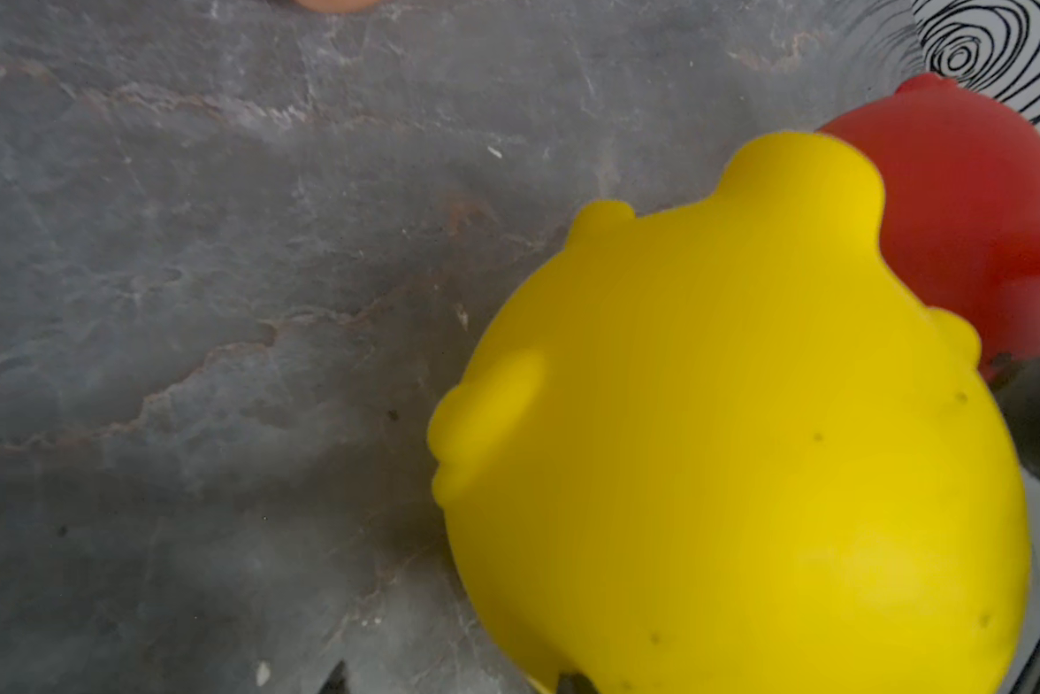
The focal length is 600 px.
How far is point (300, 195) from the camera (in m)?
0.14
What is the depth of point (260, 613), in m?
0.12
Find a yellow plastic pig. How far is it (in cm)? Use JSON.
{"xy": [733, 495], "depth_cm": 8.4}
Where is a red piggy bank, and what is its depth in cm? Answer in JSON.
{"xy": [986, 244], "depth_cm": 19.1}
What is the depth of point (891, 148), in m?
0.21
